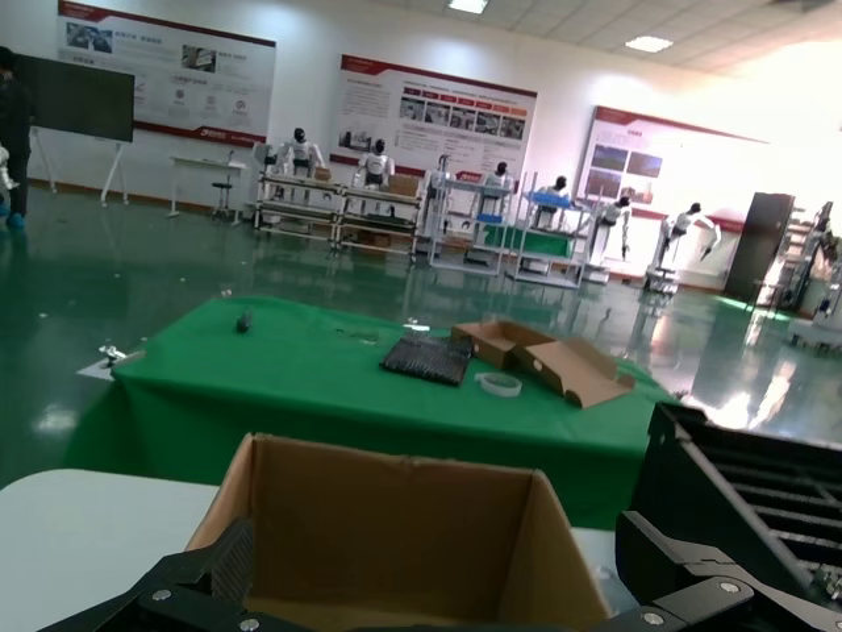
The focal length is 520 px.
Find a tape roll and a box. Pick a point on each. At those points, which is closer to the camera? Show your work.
Tape roll: at (497, 385), depth ≈ 109.0 cm
Box: at (370, 539), depth ≈ 43.2 cm
Compare the depths: 43.2 < 109.0
Closer to the camera: box
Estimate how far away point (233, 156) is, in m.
7.258
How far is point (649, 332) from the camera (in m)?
5.275
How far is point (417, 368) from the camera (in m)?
1.093
